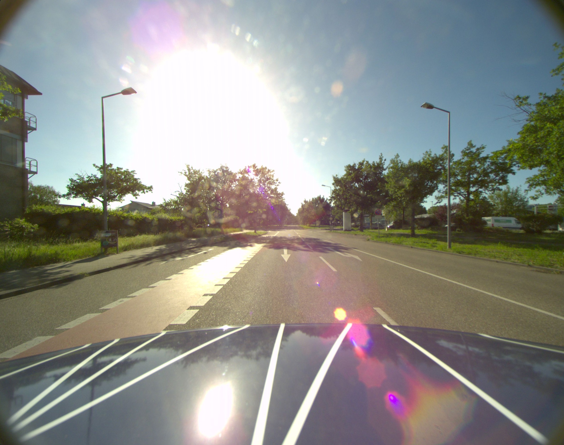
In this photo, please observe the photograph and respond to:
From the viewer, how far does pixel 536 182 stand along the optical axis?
28.4 feet

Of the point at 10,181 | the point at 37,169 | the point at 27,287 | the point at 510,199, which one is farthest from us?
the point at 510,199

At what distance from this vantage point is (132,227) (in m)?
18.0

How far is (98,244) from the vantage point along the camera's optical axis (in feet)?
40.1

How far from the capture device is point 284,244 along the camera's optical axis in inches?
660

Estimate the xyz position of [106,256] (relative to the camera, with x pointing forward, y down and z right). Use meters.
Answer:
(10.23, 1.62, -9.13)

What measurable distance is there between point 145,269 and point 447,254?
49.0ft

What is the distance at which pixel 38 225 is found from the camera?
15299 mm

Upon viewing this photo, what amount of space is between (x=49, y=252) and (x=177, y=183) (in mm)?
15332

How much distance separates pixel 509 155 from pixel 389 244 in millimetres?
8512

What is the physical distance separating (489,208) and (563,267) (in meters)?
48.4

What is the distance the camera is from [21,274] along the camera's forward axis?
6817 mm

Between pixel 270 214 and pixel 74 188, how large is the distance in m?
66.2

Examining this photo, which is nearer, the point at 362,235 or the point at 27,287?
the point at 27,287

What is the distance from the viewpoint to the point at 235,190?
3527 centimetres

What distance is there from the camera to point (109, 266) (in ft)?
26.6

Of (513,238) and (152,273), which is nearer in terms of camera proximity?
(152,273)

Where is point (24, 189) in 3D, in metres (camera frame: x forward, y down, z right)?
(15.26, -2.74, -19.90)

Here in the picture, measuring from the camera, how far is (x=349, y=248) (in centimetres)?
1358

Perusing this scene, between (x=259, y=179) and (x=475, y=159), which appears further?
(x=259, y=179)

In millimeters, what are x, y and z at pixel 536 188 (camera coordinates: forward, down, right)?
(8728, -1604, 11159)

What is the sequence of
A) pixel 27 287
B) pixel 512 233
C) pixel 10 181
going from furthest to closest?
pixel 512 233
pixel 10 181
pixel 27 287

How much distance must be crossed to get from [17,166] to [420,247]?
3012cm
